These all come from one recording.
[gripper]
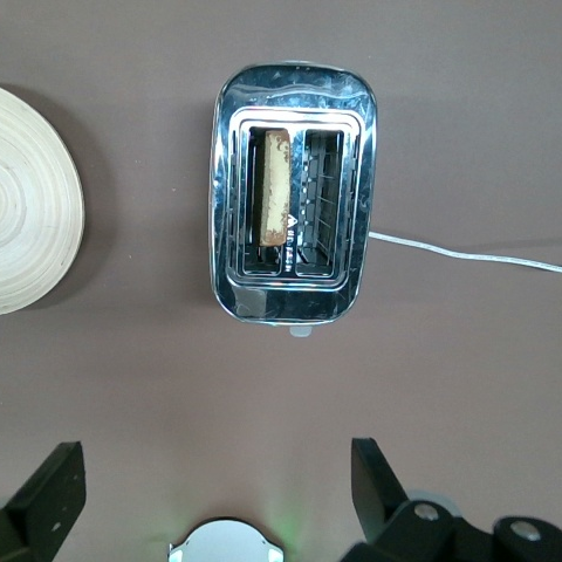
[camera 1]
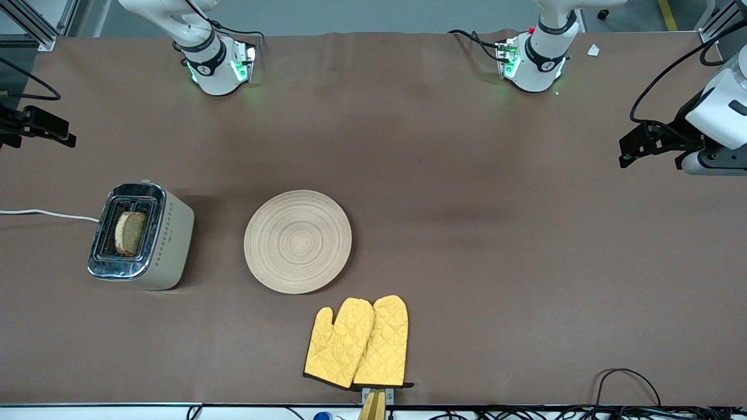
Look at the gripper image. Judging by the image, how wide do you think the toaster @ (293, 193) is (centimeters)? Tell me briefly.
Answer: Close to 15.3 centimeters.
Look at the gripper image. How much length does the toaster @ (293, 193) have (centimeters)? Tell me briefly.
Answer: I'd put the toaster @ (293, 193) at 24.8 centimeters.
